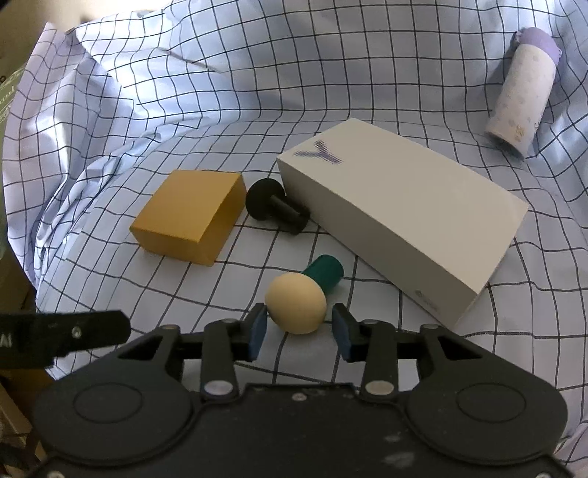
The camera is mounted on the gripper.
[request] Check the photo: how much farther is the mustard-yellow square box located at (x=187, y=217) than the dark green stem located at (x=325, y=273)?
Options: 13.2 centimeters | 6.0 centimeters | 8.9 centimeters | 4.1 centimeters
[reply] 4.1 centimeters
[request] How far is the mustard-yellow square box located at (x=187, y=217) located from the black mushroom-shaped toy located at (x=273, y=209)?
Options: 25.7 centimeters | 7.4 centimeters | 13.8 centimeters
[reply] 7.4 centimeters
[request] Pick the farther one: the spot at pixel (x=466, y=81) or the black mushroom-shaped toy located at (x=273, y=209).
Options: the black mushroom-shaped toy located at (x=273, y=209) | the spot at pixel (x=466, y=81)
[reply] the spot at pixel (x=466, y=81)
